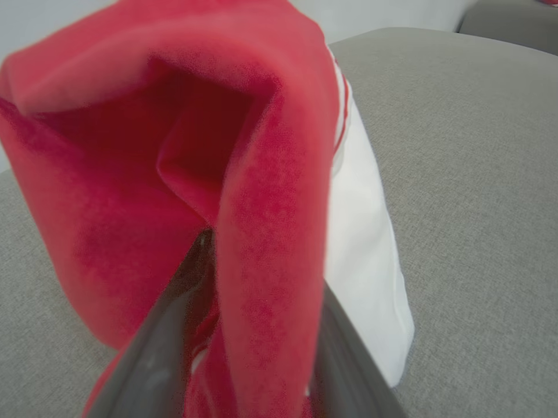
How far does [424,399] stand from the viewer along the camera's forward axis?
113 mm

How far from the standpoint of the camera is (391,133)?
27.0 cm

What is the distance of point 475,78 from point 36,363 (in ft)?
1.625

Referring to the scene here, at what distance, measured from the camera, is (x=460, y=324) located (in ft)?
0.455

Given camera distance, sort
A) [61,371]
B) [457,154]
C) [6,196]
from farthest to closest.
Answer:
1. [457,154]
2. [6,196]
3. [61,371]

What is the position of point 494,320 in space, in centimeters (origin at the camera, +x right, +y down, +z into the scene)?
(10.8, 5.6, 14.2)

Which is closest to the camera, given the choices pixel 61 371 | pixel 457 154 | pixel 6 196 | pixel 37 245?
pixel 61 371

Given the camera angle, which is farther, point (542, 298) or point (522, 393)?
point (542, 298)

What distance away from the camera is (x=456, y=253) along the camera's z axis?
0.563 feet

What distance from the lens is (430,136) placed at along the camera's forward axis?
10.69 inches

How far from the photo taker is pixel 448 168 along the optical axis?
0.238 m

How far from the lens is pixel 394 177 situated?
225 millimetres

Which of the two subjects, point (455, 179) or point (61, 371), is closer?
point (61, 371)

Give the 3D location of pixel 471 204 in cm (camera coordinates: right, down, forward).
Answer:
(13.4, -0.3, 20.7)

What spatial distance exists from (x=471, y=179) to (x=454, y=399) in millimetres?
171

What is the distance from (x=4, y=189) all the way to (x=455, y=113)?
40.7cm

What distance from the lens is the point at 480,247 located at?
17.6cm

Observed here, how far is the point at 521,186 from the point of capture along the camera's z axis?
0.227 m

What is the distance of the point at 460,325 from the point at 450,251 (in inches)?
1.91

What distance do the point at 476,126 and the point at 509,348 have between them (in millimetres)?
230

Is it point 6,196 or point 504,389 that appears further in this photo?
point 6,196

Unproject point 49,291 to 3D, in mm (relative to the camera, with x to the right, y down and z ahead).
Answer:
(-118, 42, 133)

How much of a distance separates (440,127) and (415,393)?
0.247m
